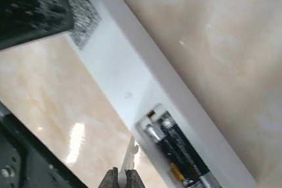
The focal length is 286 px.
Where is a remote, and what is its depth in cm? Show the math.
Location: (128, 61)
Endpoints: (118, 114), (177, 73)
Apparent size = sqrt((177 - 118)^2 + (114 - 73)^2) = 72 px
Physical size: about 3.9 cm
Distance = focal length * physical size / apparent size = 286 * 3.9 / 72 = 15.5 cm
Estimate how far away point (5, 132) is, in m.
0.286
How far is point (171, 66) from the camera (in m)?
0.140
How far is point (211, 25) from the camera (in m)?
0.131
